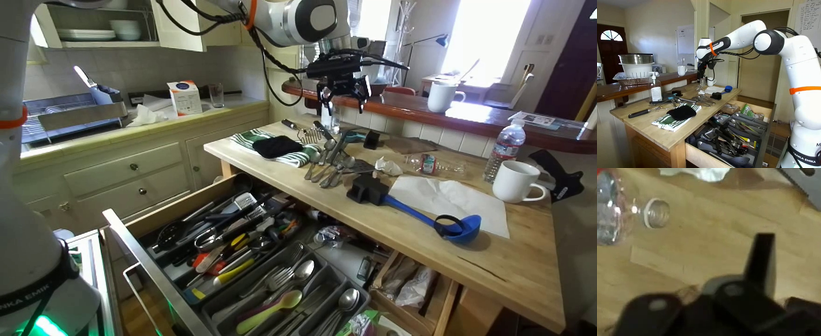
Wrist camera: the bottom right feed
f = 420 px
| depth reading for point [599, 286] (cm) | 53.3 |
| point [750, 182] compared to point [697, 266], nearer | point [750, 182] |
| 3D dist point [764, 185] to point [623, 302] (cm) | 24.7 |
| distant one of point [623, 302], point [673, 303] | point [623, 302] |
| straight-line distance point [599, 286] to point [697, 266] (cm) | 13.4 |
